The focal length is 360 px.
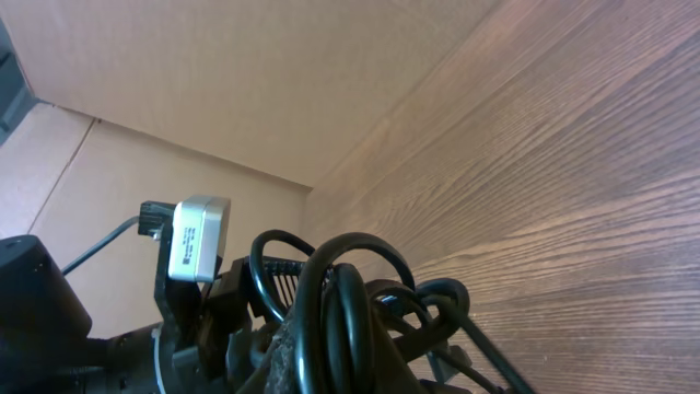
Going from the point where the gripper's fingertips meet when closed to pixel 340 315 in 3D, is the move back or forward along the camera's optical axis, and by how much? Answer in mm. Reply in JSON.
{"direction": "back", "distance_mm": 18}

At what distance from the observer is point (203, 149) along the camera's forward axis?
1.03 m

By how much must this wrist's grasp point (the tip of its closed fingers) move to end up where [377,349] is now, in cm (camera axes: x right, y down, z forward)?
(0.6, -0.5, -2.6)

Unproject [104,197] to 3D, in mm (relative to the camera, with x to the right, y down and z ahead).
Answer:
(-658, 6, 954)

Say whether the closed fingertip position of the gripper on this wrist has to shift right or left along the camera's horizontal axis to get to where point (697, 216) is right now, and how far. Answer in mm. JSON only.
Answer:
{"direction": "right", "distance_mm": 265}

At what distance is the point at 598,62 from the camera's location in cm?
37.0

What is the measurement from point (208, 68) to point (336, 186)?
421 mm

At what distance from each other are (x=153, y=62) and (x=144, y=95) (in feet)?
0.44

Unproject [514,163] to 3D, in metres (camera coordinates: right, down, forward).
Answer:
(0.207, -0.039, 0.436)

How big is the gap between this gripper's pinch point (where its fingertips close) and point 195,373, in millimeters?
127

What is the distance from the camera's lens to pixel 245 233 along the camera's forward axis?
1.08m

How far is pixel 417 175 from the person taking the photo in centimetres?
62.3

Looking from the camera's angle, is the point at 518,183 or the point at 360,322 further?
the point at 518,183

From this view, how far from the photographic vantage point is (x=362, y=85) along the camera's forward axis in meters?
0.74

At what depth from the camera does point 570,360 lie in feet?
1.04

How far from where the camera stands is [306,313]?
7.5 centimetres

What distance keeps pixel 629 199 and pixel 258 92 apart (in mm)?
697

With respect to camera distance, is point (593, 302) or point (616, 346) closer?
point (616, 346)

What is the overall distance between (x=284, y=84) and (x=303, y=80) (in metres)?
0.04

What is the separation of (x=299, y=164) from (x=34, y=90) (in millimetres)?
693

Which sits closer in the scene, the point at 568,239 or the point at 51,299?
the point at 51,299

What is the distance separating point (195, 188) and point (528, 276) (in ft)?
3.11

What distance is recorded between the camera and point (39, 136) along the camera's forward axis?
943 mm

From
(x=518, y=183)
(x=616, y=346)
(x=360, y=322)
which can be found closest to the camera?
(x=360, y=322)

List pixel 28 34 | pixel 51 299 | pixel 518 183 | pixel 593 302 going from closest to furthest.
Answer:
1. pixel 51 299
2. pixel 593 302
3. pixel 518 183
4. pixel 28 34

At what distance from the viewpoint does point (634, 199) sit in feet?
1.00

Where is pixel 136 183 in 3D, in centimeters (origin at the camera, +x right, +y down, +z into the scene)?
(-59.8, -3.4, 99.9)
